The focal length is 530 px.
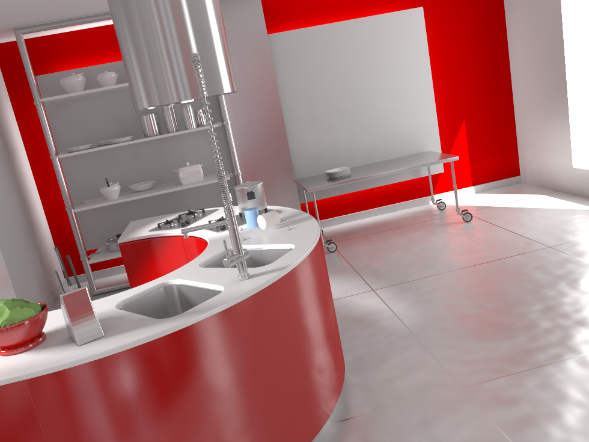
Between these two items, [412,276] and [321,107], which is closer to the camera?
[412,276]

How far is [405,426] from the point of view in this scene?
2479mm

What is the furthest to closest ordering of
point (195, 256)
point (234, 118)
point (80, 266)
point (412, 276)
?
point (80, 266), point (234, 118), point (412, 276), point (195, 256)

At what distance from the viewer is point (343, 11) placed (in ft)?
19.1

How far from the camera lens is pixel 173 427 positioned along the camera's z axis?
189 cm

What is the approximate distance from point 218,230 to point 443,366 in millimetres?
1482

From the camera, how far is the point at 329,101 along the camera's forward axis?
5.68 meters

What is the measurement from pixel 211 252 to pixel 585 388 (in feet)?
6.24

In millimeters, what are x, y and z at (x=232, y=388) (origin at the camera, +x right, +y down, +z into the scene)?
(-232, 629, 2012)

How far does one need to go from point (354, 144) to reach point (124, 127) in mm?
2425

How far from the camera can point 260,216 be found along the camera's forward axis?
2.87 m

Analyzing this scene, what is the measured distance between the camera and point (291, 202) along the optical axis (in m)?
5.77

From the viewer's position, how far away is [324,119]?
5.72 meters

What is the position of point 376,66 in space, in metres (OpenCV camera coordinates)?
(0.88, -1.65, 5.68)

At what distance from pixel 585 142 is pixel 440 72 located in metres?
1.72

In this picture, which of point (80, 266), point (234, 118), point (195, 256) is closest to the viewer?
point (195, 256)

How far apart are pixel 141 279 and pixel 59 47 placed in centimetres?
322

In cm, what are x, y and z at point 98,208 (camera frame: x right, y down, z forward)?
(-202, -13, 554)

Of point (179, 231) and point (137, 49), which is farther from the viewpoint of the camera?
point (179, 231)

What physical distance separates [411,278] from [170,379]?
107 inches

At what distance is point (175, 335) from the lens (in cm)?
186

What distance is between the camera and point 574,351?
2.80 metres

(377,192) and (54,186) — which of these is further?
(377,192)
